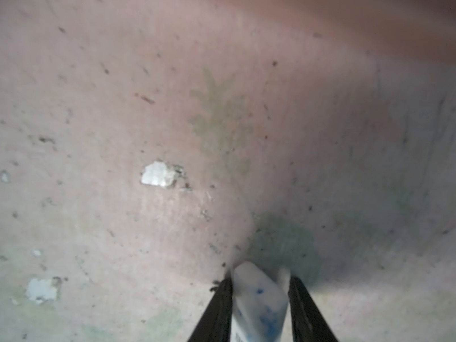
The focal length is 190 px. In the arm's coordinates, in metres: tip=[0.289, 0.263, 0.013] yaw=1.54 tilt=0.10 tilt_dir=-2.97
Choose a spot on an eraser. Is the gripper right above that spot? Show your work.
Eraser: pixel (259, 298)
Where the gripper would land: (257, 285)
Error right in the image ≈ 0.002 m
Error up in the image ≈ 0.008 m (measured parallel to the ground, though from here the point appears below the landing spot)
Image right, in the arm's axes = (cos(yaw), sin(yaw)) = (cos(1.54), sin(1.54)) = (0.031, 1.000)
Image up, in the arm's axes = (-sin(yaw), cos(yaw)) = (-1.000, 0.031)
Move = error right × image right + error up × image up = 0.002 × (0.031, 1.000) + 0.008 × (-1.000, 0.031) = (-0.008, 0.002) m
Target = tip + move = (0.289, 0.263) + (-0.008, 0.002) = (0.281, 0.265) m
Length of the move = √((-0.008)² + 0.002²) = 0.008 m
Lined up (within 0.02 m)? 0.008 < 0.02, so yes
